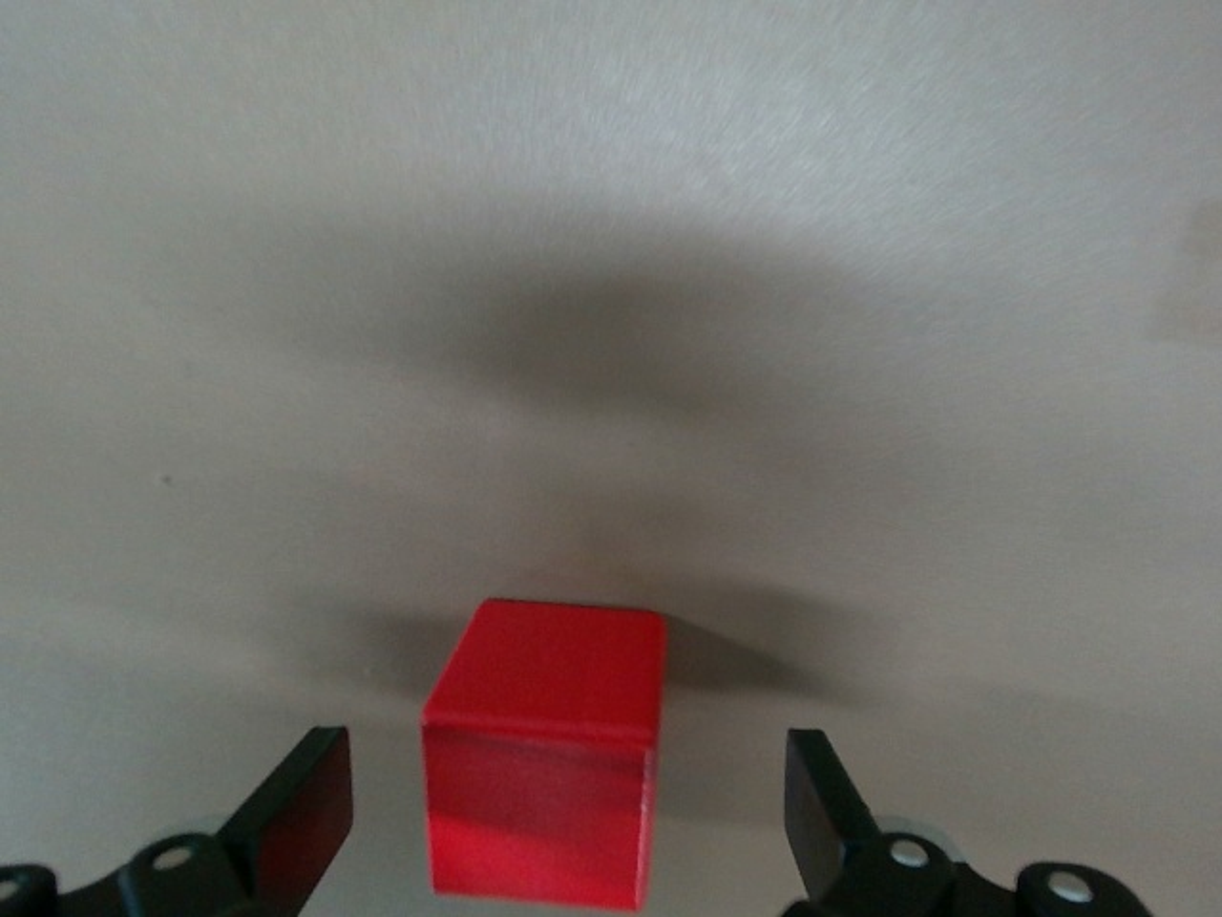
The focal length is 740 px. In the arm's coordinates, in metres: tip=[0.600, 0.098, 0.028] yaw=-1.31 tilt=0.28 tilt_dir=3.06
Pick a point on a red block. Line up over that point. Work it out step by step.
Red block: at (545, 776)
Spot straight below the gripper: (570, 746)
Offset right in the image ≈ -0.005 m
Offset up in the image ≈ -0.003 m
Image right, in the arm's axes = (cos(yaw), sin(yaw)) = (cos(-1.31), sin(-1.31)) = (0.258, -0.966)
Image up, in the arm's axes = (-sin(yaw), cos(yaw)) = (0.966, 0.258)
Move = offset right × image right + offset up × image up = -0.005 × (0.258, -0.966) + (-0.003) × (0.966, 0.258) = (-0.004, 0.004) m
New position = tip + move = (0.600, 0.098) + (-0.004, 0.004) = (0.596, 0.102) m
Distance to move = √((-0.004)² + 0.004²) = 0.006 m
Lined up before moving (within 0.02 m)? 0.006 < 0.02, so yes
